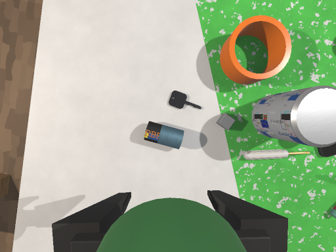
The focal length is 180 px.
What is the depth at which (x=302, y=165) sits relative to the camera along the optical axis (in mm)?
331

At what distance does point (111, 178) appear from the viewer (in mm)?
332

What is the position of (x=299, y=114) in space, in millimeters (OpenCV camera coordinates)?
(153, -14, 215)

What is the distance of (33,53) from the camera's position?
1131mm

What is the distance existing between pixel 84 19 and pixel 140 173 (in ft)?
0.935

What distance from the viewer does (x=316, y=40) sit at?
0.318 metres

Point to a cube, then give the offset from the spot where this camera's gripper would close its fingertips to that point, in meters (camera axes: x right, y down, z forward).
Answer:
(226, 121), offset (0.095, -0.061, 0.158)

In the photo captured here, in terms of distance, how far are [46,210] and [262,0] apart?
1.748 ft

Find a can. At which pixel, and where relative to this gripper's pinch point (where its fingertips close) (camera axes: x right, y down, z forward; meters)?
(299, 116), offset (0.152, -0.065, 0.068)

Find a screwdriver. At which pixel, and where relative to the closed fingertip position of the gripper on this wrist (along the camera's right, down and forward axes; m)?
(269,154), offset (0.172, -0.005, 0.167)

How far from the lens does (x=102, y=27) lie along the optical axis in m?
0.316

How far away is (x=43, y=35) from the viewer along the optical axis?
0.317 metres

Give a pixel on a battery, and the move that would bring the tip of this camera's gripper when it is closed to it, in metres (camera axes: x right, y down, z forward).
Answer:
[163, 134], offset (-0.008, -0.040, 0.147)

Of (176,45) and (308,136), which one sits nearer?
(308,136)

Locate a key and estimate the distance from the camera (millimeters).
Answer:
[181,100], 320 millimeters

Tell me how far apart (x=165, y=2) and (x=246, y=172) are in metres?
0.329

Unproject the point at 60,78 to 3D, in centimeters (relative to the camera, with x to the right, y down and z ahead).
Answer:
(-18.8, -8.3, 32.1)

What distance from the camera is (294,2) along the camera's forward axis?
1.030ft

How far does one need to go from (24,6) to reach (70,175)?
52.27 inches

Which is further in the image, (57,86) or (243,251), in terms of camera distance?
(57,86)

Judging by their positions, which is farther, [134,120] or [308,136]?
[134,120]

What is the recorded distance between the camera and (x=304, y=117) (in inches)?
8.48
